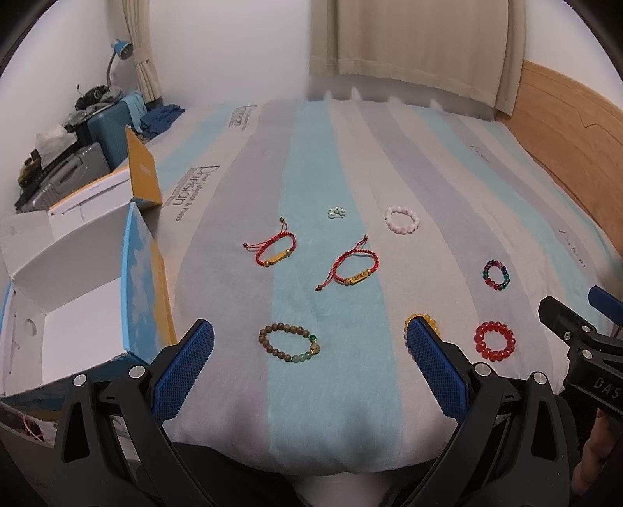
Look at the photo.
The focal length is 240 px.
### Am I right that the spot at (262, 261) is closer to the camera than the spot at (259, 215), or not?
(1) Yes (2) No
1

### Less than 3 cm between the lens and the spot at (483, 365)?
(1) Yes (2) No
2

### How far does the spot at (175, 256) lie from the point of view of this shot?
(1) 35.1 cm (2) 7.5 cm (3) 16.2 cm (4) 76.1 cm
1

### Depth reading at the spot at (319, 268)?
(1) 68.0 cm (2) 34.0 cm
2

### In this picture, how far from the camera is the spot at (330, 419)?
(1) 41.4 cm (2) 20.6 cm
2

